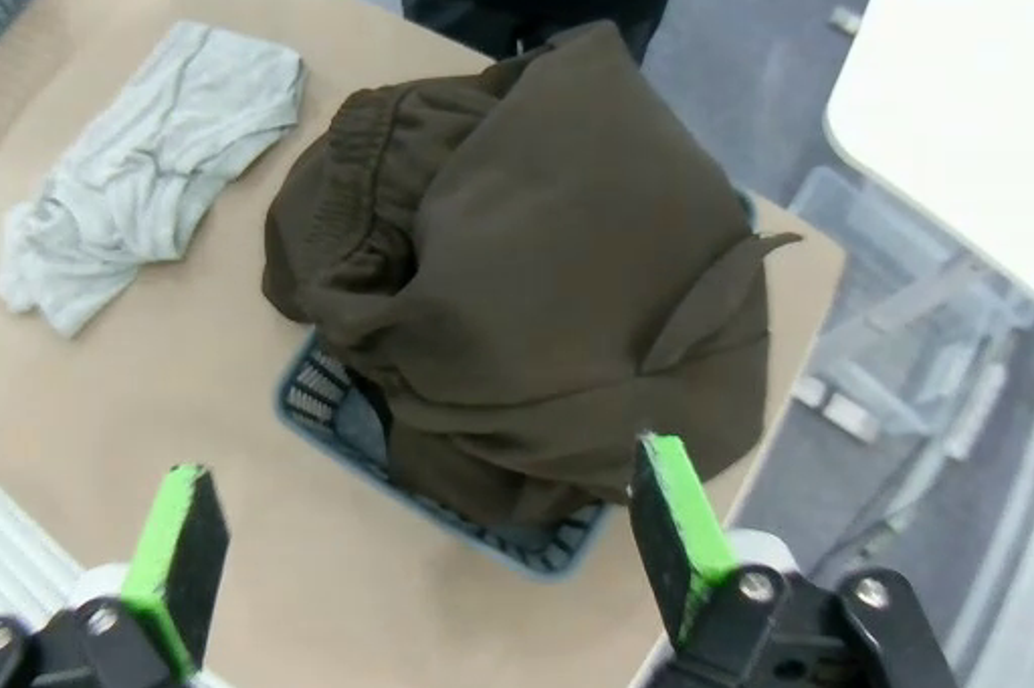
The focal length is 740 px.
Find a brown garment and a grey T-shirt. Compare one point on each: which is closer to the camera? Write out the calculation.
Brown garment: at (520, 287), depth ~ 35.6 cm
Grey T-shirt: at (148, 174), depth ~ 62.8 cm
Comparison: 35.6 < 62.8
Answer: brown garment
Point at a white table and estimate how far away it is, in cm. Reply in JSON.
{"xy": [1008, 43], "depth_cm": 69.8}
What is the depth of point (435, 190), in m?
0.38
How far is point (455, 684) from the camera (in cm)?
50.9
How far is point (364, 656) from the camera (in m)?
0.52
